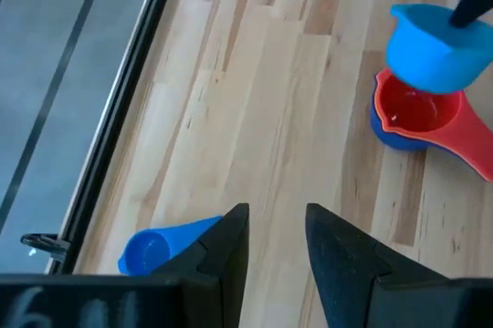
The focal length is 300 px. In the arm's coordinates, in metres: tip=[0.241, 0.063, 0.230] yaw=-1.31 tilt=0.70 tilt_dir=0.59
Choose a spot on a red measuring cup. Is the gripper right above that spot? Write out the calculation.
Red measuring cup: pixel (432, 118)
Where the gripper would land: (321, 245)
Offset right in the picture: about 0.123 m
Offset up in the picture: about 0.124 m
Picture right, in the arm's axes = (cos(yaw), sin(yaw)) = (cos(-1.31), sin(-1.31)) = (0.258, -0.966)
Picture up, in the arm's axes = (-sin(yaw), cos(yaw)) = (0.966, 0.258)
Move = offset right * picture right + offset up * picture up = 0.123 * (0.258, -0.966) + 0.124 * (0.966, 0.258) = (0.152, -0.087) m
Target = tip + move = (0.241, 0.063) + (0.152, -0.087) = (0.393, -0.024) m
Length of the move = sqrt(0.152^2 + (-0.087)^2) = 0.175 m
Lined up (within 0.02 m)? 0.175 >= 0.02, so no
